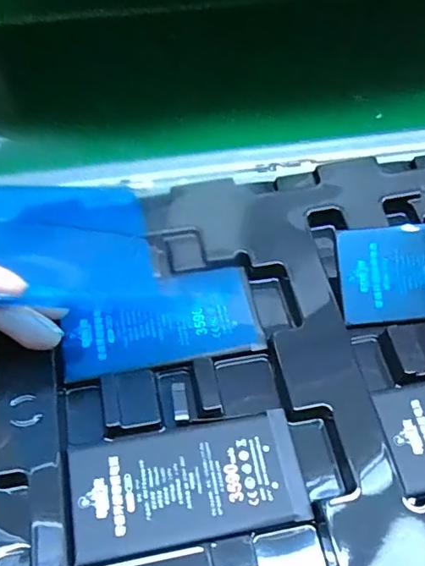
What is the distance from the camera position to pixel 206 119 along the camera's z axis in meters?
0.688

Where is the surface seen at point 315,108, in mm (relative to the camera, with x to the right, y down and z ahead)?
(137, -225, 735)

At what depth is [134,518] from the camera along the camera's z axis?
18.1cm

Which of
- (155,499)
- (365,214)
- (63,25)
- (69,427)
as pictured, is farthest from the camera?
(63,25)

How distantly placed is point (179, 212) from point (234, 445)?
0.382 ft

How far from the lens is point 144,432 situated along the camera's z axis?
0.202m

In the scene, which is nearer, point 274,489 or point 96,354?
point 274,489

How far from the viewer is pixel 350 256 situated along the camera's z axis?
0.791 ft

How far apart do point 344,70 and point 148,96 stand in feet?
0.856

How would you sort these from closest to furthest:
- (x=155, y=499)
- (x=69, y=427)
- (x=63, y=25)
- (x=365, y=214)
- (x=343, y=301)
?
1. (x=155, y=499)
2. (x=69, y=427)
3. (x=343, y=301)
4. (x=365, y=214)
5. (x=63, y=25)

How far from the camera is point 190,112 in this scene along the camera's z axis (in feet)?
2.211

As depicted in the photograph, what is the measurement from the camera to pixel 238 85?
0.689 meters

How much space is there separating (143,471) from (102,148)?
0.501m

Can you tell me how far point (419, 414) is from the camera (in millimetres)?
207

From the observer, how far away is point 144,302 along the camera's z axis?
0.238 meters

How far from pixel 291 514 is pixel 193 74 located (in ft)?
1.877

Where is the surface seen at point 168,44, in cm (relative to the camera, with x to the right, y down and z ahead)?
(-4.7, -25.5, 62.4)

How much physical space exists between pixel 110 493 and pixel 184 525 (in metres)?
0.030

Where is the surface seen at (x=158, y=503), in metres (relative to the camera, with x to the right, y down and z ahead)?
(-0.020, 0.081, 0.184)

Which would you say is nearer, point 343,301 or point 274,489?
point 274,489

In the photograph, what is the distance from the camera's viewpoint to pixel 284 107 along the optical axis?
28.52 inches

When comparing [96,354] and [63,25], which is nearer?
[96,354]
